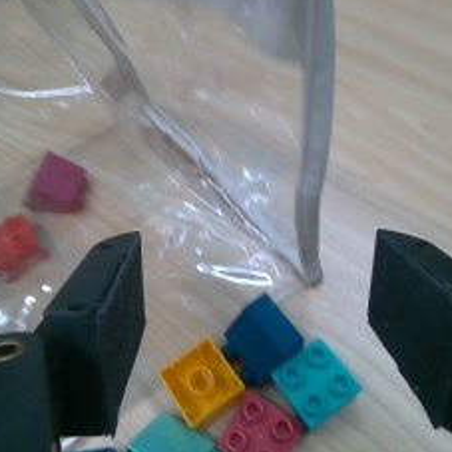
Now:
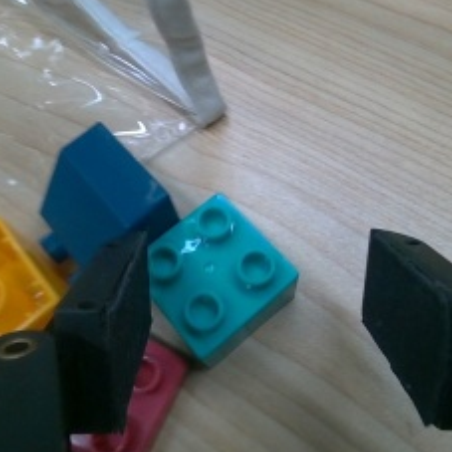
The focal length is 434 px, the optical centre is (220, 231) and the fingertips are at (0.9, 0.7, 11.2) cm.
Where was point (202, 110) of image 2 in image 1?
[309, 275]
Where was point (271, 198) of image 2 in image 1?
[348, 334]
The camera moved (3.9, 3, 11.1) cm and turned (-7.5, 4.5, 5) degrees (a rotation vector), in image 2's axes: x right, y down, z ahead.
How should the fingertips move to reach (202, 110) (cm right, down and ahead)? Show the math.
Match in image 1: (309, 275)
Lens distortion: small
With the camera's turn undone = (309, 275) rotated by (7.5, -4.5, -5) degrees = (275, 212)
Shift in y = 212 - 110 = 102 px
Pixels from centre = 212 - 231 = -19 px
Depth = (focal length × move down - pixels from centre × move ahead) / shift = (434 × 3 - (-19) × 11.1) / 102 = (1302 - (-210.9)) / 102 = 1512.9 / 102 = 14.8 cm
Right of the camera = (x - centre x) × depth / focal length = (202 - 220) × 14.8 / 434 = -0.6 cm
Down from the camera = (y - centre y) × depth / focal length = (110 - 231) × 14.8 / 434 = -4.1 cm
From the fingertips = (right, down, depth) - fingertips = (-0.6, -4.1, 14.8) - (0.9, 0.7, 11.2) = (-1.5, -4.8, 3.6) cm
Between the fingers? no
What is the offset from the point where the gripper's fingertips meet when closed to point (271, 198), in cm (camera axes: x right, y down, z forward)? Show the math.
Match in image 1: (348, 334)
Lens distortion: small
With the camera's turn undone = (348, 334) rotated by (7.5, -4.5, -5) degrees = (315, 265)
Shift in y = 265 - 198 = 67 px
Pixels from centre = 265 - 231 = 34 px
Depth = (focal length × move down - pixels from centre × move ahead) / shift = (434 × 3 - 34 × 11.1) / 67 = (1302 - 377.4) / 67 = 924.6 / 67 = 13.8 cm
Right of the camera = (x - centre x) × depth / focal length = (271 - 220) × 13.8 / 434 = 1.6 cm
Down from the camera = (y - centre y) × depth / focal length = (198 - 231) × 13.8 / 434 = -1.0 cm
From the fingertips = (right, down, depth) - fingertips = (1.6, -1.0, 13.8) - (0.9, 0.7, 11.2) = (0.7, -1.7, 2.6) cm
Between the fingers? no
